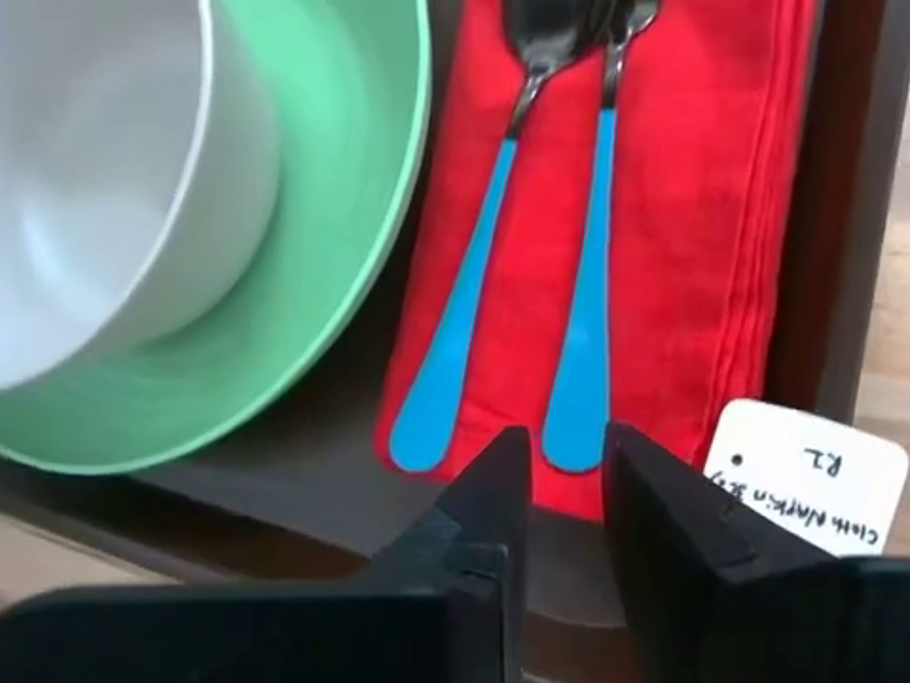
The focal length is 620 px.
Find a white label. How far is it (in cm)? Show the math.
Position in the image: (810, 471)
Opposite edges: (711, 446), (896, 508)
Size in the image = √((896 - 711)² + (508 - 446)²) = 195 px
True size ≈ 4.8 cm
Depth = focal length × true size / size in the image = 620 × 4.8 / 195 = 15.3 cm
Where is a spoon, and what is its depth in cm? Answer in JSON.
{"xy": [554, 27], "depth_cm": 20.8}
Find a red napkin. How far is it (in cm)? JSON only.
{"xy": [717, 59], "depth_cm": 18.8}
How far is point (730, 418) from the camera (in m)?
0.167
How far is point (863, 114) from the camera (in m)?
0.168
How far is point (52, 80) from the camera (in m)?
0.245
